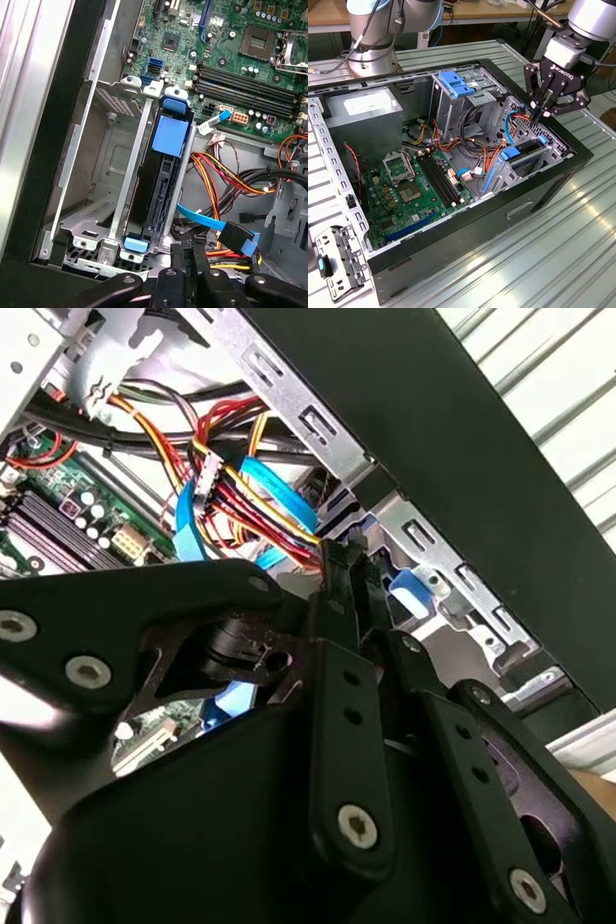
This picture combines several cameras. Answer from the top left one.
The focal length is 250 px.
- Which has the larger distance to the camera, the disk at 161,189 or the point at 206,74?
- The point at 206,74
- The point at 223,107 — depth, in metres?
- 0.322 m
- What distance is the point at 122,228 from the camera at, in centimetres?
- 19.3 cm
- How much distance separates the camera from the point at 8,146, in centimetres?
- 35.7 cm
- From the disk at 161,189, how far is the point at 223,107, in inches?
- 7.0 in
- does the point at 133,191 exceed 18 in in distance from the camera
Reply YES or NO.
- NO
